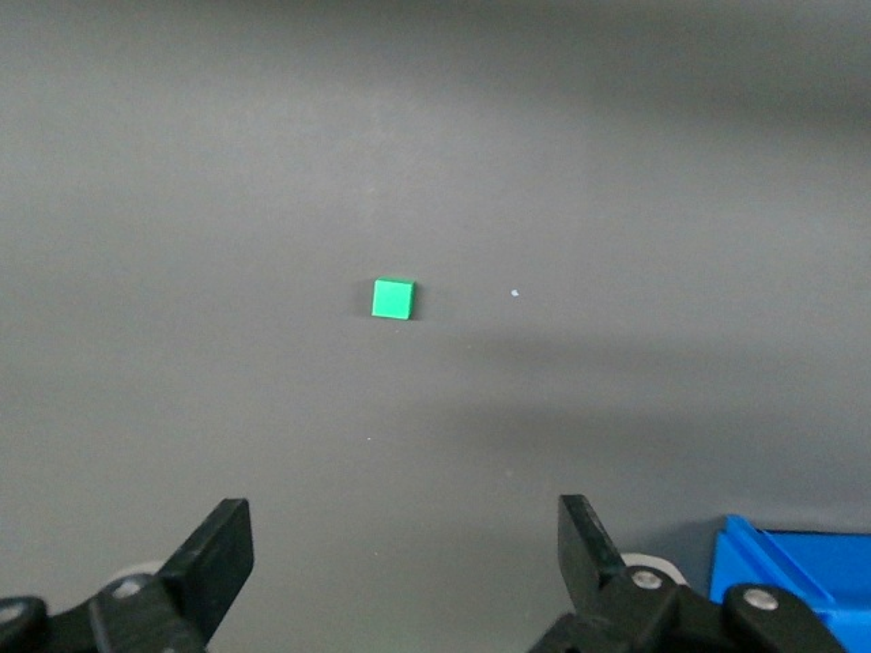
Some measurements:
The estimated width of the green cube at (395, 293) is 39 mm.
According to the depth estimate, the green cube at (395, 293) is 520 mm from the camera.
